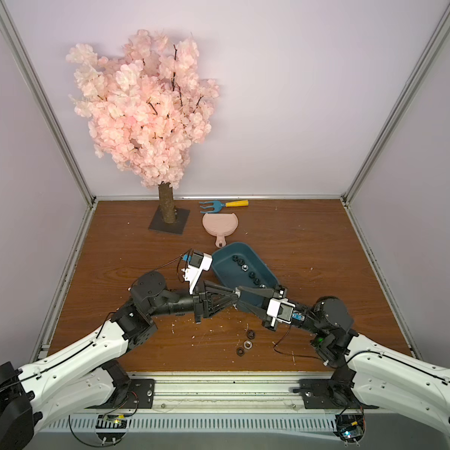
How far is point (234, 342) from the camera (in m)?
0.838
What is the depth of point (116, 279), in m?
0.994
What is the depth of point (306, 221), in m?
1.155
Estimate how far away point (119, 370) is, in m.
0.677
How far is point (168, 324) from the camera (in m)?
0.876
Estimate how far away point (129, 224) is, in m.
1.154
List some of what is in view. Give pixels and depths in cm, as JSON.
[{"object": "teal plastic storage box", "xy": [235, 262], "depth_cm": 101.5}, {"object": "blue yellow toy rake", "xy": [216, 207], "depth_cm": 118.4}, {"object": "aluminium front rail", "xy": [177, 393], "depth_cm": 76.7}, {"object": "pink toy dustpan", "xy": [220, 225], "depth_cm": 113.3}]
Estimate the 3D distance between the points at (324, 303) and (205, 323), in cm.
43.6
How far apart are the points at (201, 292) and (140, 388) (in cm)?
39.4
